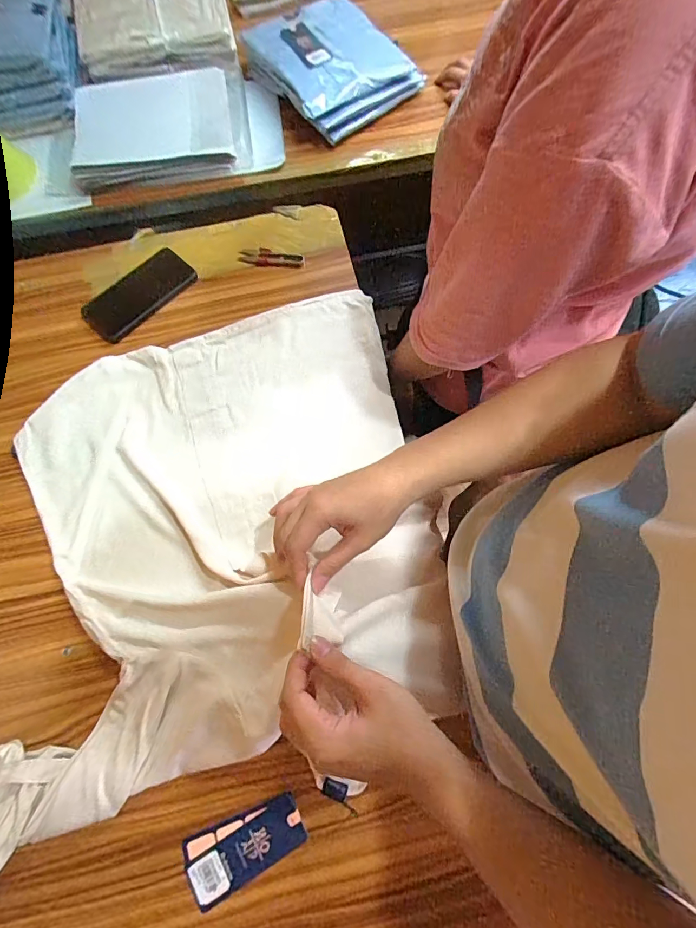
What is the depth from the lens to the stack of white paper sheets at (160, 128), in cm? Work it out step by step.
Edge pixels: (71, 157), (249, 135)
Real size across the line of sight: about 30.0 cm
Apparent size = sqrt((249 - 71)^2 + (157 - 135)^2) = 179 px
Focal length: about 420 px
Distance = focal length * real size / apparent size = 420 * 30.0 / 179 = 70.4 cm
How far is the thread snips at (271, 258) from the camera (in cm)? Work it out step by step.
Edge pixels: (238, 257), (304, 260)
Real size across the line of sight: about 10.4 cm
Apparent size = sqrt((304 - 238)^2 + (260 - 257)^2) = 66 px
Distance = focal length * real size / apparent size = 420 * 10.4 / 66 = 66.2 cm
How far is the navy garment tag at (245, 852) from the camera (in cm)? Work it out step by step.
Edge pixels: (186, 879), (303, 825)
Real size across the line of sight: about 12.9 cm
Apparent size = sqrt((303 - 186)^2 + (879 - 825)^2) = 129 px
Distance = focal length * real size / apparent size = 420 * 12.9 / 129 = 42.0 cm
